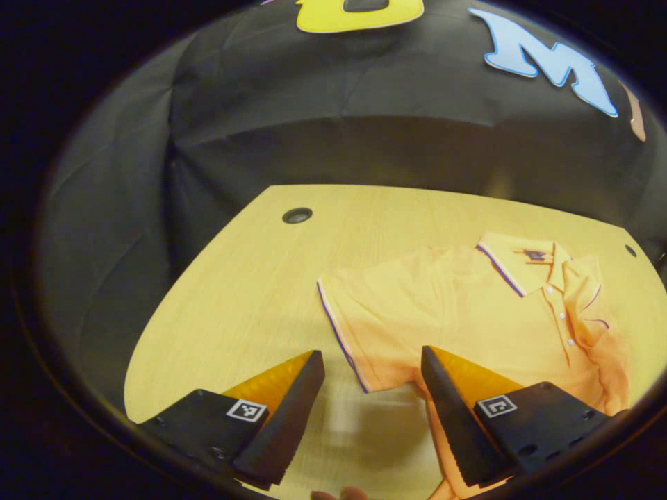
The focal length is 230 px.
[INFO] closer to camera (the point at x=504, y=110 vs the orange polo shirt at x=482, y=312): The orange polo shirt at x=482, y=312.
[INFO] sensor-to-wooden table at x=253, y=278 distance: 29.0 cm.
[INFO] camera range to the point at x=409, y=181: 45.7 cm.
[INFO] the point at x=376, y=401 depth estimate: 14.3 cm.
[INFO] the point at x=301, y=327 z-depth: 22.0 cm.
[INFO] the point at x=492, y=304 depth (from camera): 20.3 cm.
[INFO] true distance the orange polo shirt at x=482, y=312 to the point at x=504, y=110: 45.1 cm.
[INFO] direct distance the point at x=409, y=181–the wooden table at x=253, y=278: 39.2 cm.
